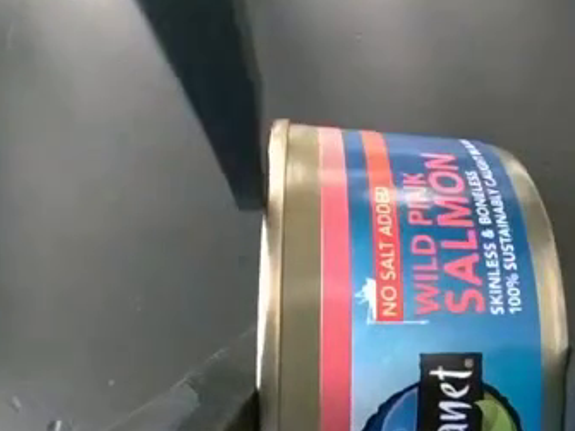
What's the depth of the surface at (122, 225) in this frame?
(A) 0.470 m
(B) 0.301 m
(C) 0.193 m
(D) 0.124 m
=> (C)
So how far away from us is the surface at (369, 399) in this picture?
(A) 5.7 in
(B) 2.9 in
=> (B)
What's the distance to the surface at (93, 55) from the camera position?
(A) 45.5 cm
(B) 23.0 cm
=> (B)
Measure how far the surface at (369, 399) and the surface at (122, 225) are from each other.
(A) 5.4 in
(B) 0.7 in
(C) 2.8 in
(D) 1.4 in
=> (A)
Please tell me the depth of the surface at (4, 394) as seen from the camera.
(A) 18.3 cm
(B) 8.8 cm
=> (A)
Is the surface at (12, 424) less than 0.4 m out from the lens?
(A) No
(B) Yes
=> (B)
